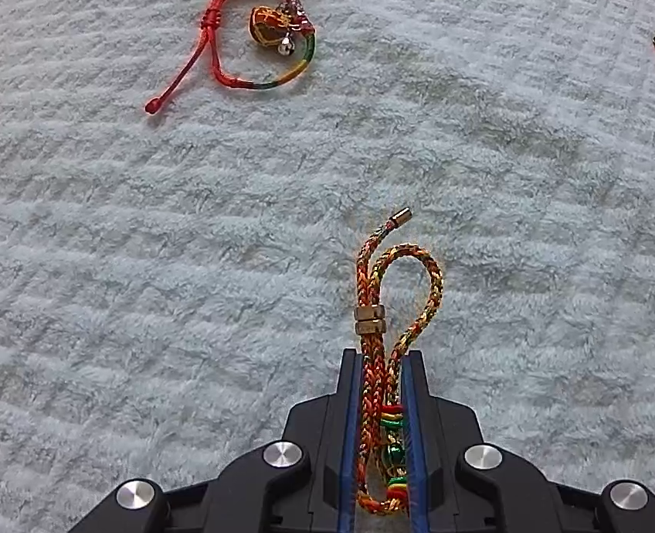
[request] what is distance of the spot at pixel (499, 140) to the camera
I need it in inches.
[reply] 6.6 inches
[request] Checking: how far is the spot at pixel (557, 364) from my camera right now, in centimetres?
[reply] 13.4 centimetres
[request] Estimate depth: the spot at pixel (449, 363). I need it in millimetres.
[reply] 135 millimetres
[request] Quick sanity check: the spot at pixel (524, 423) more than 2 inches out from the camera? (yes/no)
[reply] Yes
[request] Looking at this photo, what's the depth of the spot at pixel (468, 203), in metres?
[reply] 0.157 metres
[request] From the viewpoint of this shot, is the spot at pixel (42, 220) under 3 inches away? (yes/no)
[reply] No
